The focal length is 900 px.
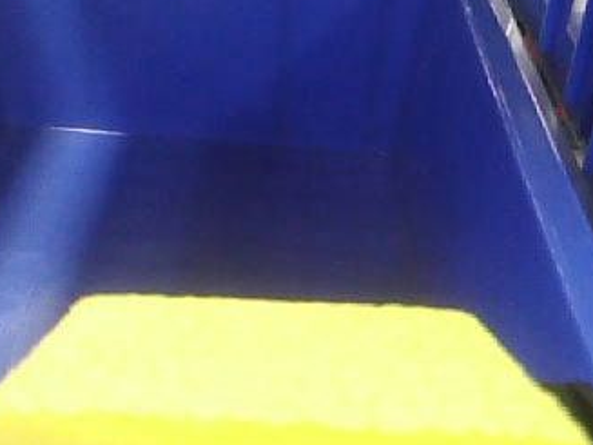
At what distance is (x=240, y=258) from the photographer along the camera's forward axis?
1.802ft

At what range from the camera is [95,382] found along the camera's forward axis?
0.259 feet

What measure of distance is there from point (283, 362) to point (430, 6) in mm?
515

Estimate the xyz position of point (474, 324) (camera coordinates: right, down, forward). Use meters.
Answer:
(0.021, 0.012, 0.107)

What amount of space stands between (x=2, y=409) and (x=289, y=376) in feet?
0.09

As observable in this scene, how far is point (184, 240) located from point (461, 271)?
0.638 feet

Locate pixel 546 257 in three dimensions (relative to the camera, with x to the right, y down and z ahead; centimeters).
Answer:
(8.5, 1.2, 30.8)

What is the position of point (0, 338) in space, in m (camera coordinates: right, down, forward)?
(-0.157, 0.062, 0.474)

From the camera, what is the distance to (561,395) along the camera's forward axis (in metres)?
0.11

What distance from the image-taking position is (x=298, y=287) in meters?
0.53

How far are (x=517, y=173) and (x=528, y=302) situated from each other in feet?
0.18

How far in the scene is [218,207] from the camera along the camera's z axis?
59.1 cm

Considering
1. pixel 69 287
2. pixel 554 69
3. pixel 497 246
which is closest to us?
pixel 497 246

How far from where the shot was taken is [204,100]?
2.116 ft

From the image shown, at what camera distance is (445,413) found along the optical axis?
78 mm

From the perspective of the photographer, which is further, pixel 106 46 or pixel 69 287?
pixel 106 46

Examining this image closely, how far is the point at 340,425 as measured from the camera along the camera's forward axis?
0.07m

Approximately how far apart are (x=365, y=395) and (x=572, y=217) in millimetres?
256

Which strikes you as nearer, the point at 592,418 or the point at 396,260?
the point at 592,418

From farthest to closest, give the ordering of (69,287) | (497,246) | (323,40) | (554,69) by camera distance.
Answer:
(554,69), (323,40), (69,287), (497,246)

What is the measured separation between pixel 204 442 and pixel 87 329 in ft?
0.08

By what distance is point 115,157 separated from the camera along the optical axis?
63.1 centimetres

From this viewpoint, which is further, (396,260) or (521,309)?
(396,260)
